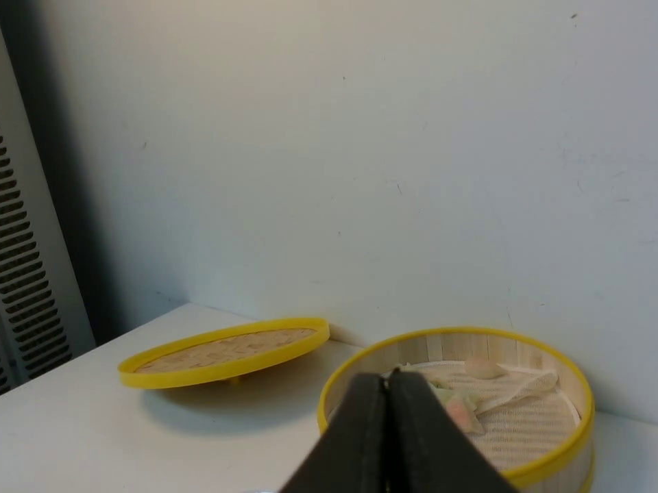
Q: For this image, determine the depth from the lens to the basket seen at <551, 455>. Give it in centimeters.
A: 49 cm.
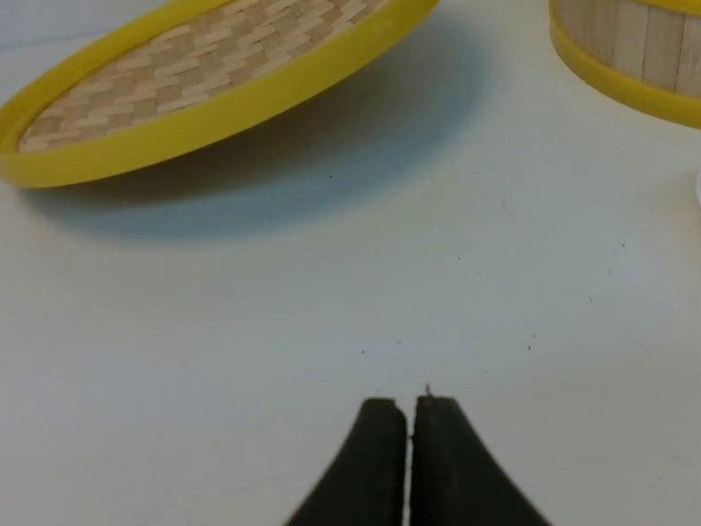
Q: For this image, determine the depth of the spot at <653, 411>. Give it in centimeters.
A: 27 cm.
